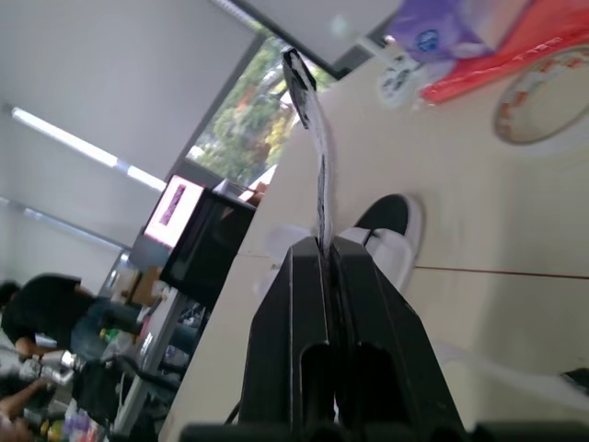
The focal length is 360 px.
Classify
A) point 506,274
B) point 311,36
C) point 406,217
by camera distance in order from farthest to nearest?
point 311,36 > point 406,217 > point 506,274

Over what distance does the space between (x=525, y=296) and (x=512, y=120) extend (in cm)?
16.2

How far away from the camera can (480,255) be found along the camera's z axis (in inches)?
10.63

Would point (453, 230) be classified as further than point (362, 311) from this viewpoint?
Yes

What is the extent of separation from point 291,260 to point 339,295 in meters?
0.01

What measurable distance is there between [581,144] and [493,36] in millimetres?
122

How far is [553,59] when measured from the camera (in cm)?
28.1

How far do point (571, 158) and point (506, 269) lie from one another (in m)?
0.09

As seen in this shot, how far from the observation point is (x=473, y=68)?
34.1 centimetres

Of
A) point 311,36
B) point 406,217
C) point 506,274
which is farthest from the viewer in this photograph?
point 311,36

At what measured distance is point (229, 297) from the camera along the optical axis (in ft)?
2.48

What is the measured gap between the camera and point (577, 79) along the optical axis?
0.27 m

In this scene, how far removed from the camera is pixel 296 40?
2.921 ft

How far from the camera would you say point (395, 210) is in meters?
0.37

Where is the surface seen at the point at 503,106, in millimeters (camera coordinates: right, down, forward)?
(189, -107, 320)

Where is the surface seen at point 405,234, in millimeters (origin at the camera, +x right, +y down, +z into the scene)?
(103, 9, 332)

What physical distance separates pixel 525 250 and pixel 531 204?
36 mm

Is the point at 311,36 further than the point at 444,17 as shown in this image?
Yes

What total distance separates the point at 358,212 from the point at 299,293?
39.2 cm

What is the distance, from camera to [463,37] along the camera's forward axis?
1.026 feet

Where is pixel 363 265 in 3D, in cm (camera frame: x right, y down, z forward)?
(1.5, 0.9, 7.7)

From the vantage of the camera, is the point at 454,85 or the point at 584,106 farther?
the point at 454,85

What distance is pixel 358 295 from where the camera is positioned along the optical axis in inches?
2.72
